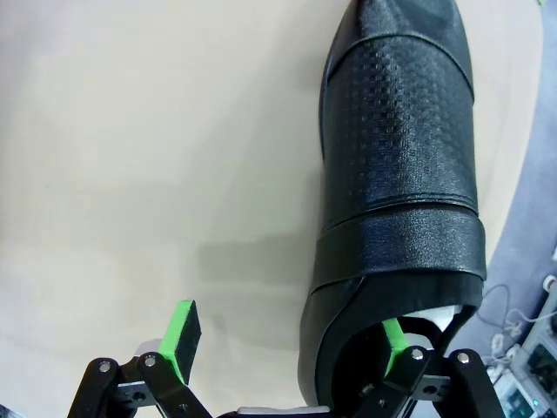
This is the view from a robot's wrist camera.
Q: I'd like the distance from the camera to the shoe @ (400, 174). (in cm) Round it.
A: 11
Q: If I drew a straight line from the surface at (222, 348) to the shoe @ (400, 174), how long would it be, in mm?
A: 186
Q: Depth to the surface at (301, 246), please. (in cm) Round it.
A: 20
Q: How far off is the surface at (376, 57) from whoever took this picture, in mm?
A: 122
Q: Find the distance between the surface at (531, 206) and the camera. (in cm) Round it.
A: 117
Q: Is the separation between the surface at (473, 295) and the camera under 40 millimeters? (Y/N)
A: N
